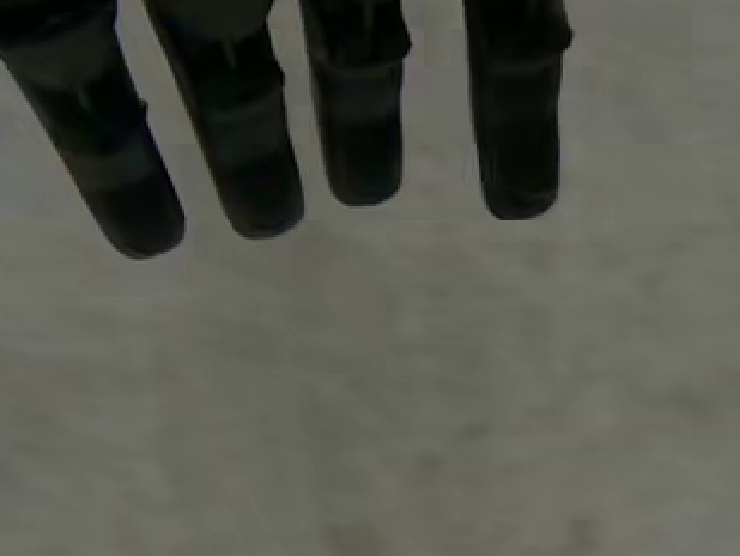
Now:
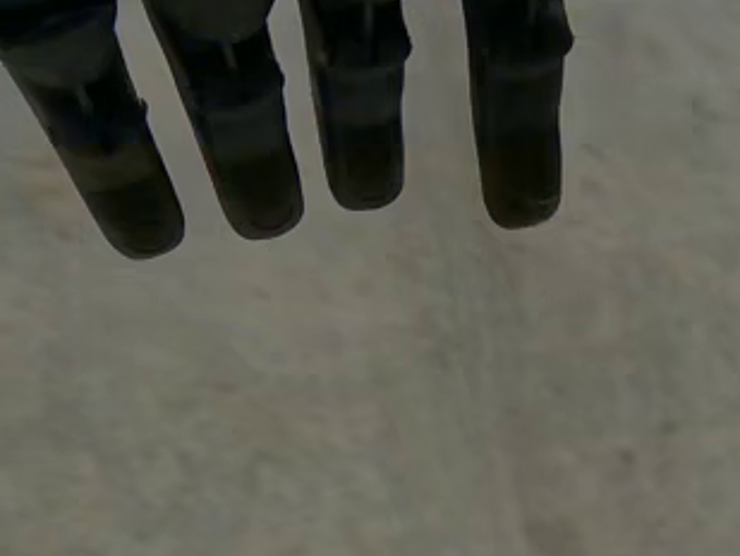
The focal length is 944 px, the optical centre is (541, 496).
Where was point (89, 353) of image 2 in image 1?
out of view
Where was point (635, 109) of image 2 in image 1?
[446, 106]
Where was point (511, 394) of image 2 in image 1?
[311, 391]
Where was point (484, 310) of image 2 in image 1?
[284, 301]
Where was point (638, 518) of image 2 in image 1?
[444, 524]
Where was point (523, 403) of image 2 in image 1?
[324, 401]
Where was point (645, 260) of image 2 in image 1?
[454, 260]
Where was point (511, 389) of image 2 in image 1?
[311, 386]
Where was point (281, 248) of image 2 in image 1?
[54, 220]
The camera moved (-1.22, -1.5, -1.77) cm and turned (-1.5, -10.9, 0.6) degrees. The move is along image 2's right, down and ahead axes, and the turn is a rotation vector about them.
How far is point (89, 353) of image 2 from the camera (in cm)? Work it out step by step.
Match in image 1: out of view, so can't triangulate
Depth ~ 60.0 cm
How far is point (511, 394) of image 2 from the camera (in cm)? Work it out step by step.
Match in image 1: (311, 391)
Lens distortion: small
Corrected for the turn = (311, 391) rotated by (1.5, 10.9, -0.6) degrees = (493, 370)
Parallax in y = 370 - 394 = -24 px
Pixels from centre = 370 - 496 = -126 px
Depth = (focal length * move down - pixels from centre * move ahead) / parallax = (944 * (-1.5) - (-126) * (-1.77)) / (-24) = (-1416 - 223.02) / (-24) = -1639.02 / (-24) = 68.3 cm
